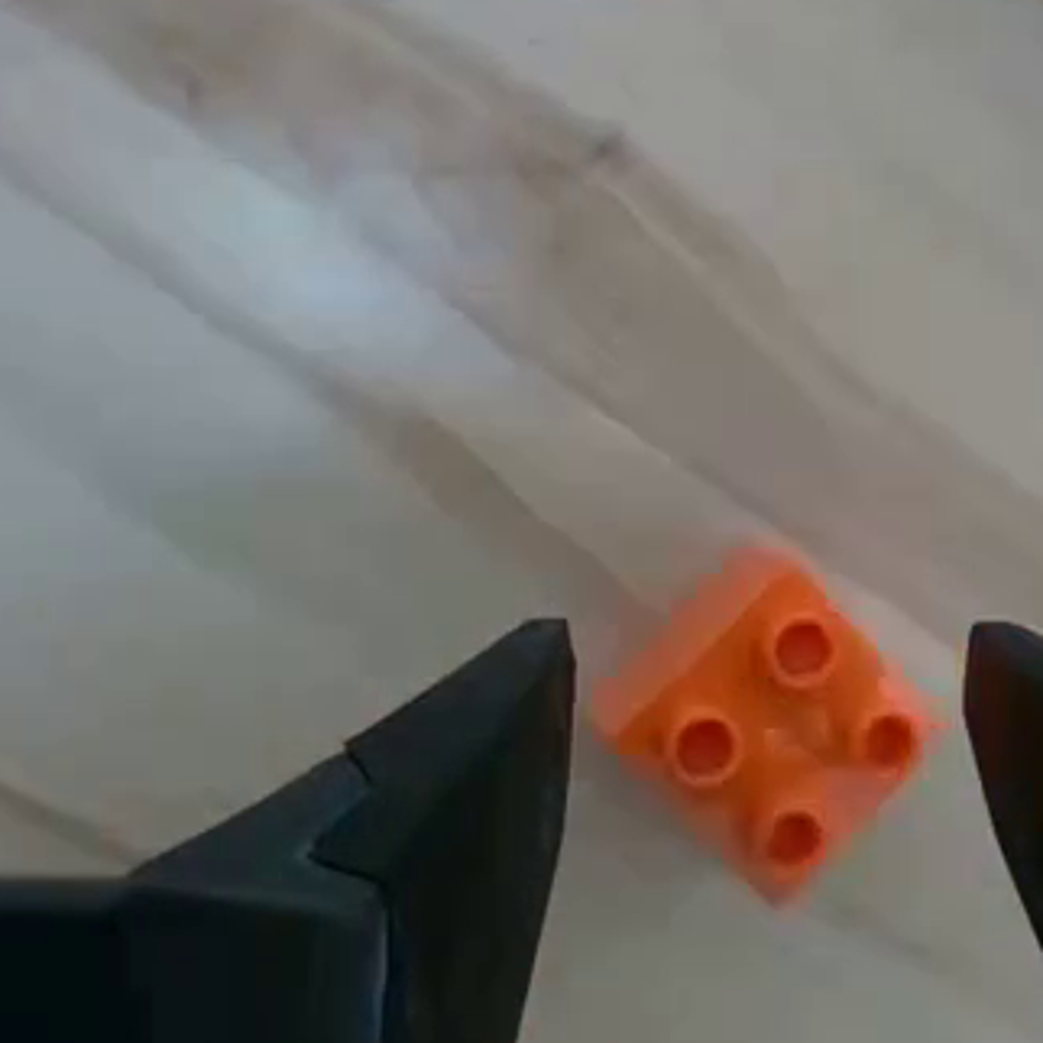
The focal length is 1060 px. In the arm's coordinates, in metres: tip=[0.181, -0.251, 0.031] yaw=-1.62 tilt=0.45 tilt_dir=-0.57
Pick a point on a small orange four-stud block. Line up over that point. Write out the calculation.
Small orange four-stud block: pixel (766, 723)
Where the gripper would land: (734, 647)
Offset right in the picture ≈ 0.004 m
Offset up in the picture ≈ -0.010 m
Picture right, in the arm's axes = (cos(yaw), sin(yaw)) = (cos(-1.62), sin(-1.62)) = (-0.049, -0.999)
Picture up, in the arm's axes = (-sin(yaw), cos(yaw)) = (0.999, -0.049)
Move = offset right × picture right + offset up × picture up = 0.004 × (-0.049, -0.999) + (-0.010) × (0.999, -0.049) = (-0.010, -0.004) m
Target = tip + move = (0.181, -0.251) + (-0.010, -0.004) = (0.171, -0.255) m
Length of the move = √((-0.010)² + (-0.004)²) = 0.011 m
Lined up to begin with (within 0.02 m)? 0.011 < 0.02, so yes
